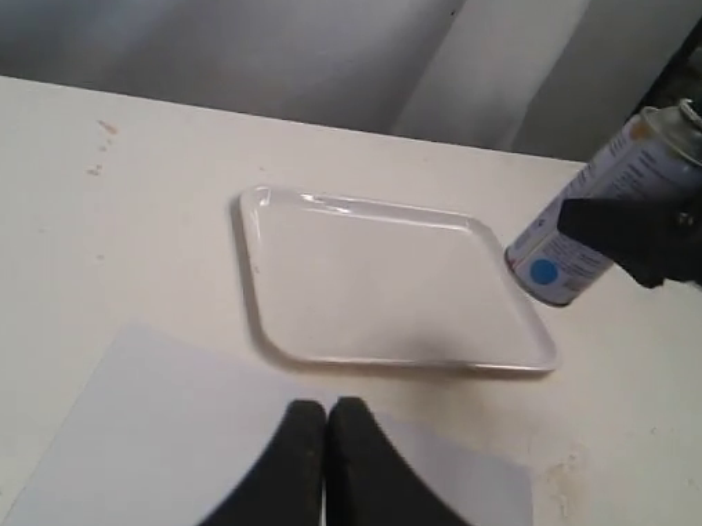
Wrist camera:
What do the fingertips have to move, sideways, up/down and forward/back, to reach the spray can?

right 17.4 centimeters, up 1.3 centimeters and forward 25.6 centimeters

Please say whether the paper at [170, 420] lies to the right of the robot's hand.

no

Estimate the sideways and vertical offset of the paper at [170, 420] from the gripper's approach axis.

left 9.5 centimeters and down 14.7 centimeters

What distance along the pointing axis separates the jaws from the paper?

26.2 centimeters

